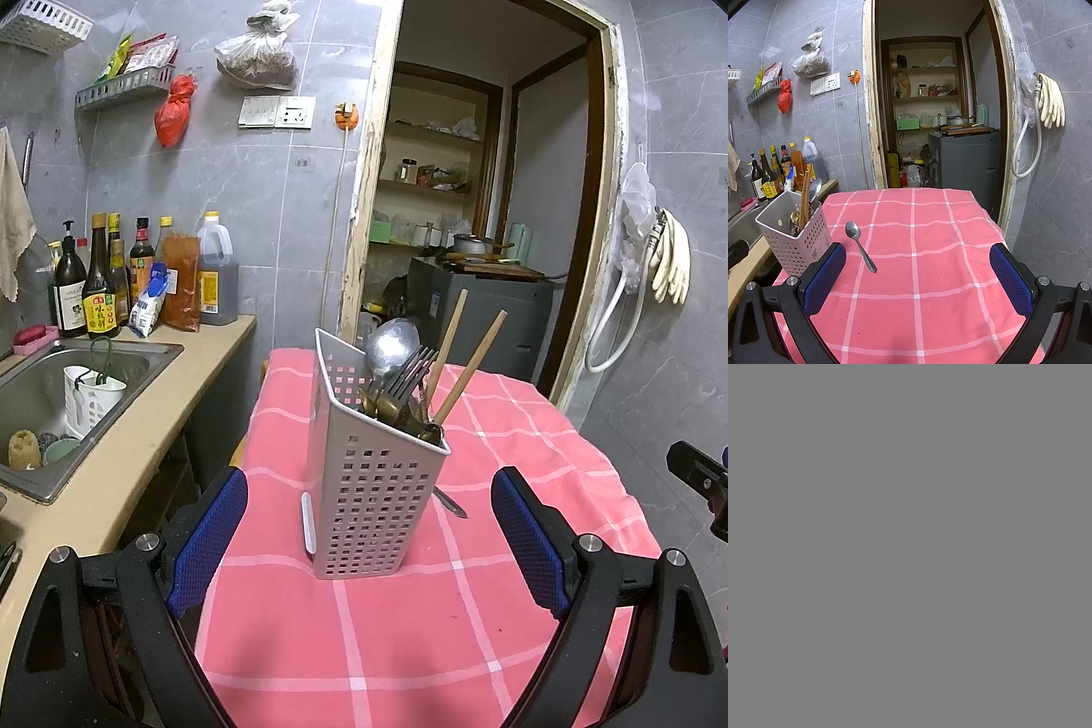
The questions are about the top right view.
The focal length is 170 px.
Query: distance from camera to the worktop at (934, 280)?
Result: 26.1 cm
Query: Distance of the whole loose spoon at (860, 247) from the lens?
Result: 35.5 cm
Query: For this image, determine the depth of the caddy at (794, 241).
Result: 18.7 cm
